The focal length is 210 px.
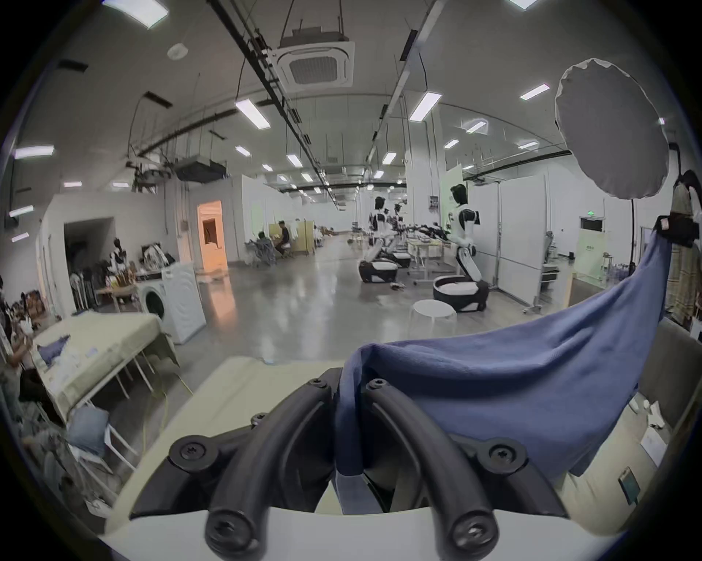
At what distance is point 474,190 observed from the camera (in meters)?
3.31

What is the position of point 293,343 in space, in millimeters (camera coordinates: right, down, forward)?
(-581, 627, 1975)

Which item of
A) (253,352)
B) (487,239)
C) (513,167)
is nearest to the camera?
(253,352)

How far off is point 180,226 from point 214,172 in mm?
2173

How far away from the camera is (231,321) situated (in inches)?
96.75

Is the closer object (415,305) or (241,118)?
(415,305)

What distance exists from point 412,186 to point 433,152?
1.28 metres

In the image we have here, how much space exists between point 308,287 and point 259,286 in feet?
3.62

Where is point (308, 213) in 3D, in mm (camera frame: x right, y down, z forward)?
(-1672, -2651, 7648)

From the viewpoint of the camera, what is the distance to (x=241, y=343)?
1.94 metres

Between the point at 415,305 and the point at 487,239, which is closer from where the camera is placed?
the point at 415,305

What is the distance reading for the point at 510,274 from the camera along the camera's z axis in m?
2.62

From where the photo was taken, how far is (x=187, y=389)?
114.6 centimetres

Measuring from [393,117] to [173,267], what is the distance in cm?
692.4

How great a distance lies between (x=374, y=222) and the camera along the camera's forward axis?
3.61 m

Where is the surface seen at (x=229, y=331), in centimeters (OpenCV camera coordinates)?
(-145.6, 60.4, 217.3)

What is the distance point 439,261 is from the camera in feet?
17.29

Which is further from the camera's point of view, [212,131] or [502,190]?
[212,131]

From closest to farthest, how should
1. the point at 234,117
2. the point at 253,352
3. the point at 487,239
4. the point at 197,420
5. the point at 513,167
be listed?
the point at 197,420 < the point at 253,352 < the point at 487,239 < the point at 234,117 < the point at 513,167

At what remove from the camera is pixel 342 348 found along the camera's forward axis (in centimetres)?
186.4

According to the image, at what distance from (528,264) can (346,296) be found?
110.65 inches

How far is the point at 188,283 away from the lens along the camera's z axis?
6.409 feet

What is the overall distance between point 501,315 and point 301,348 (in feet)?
7.76
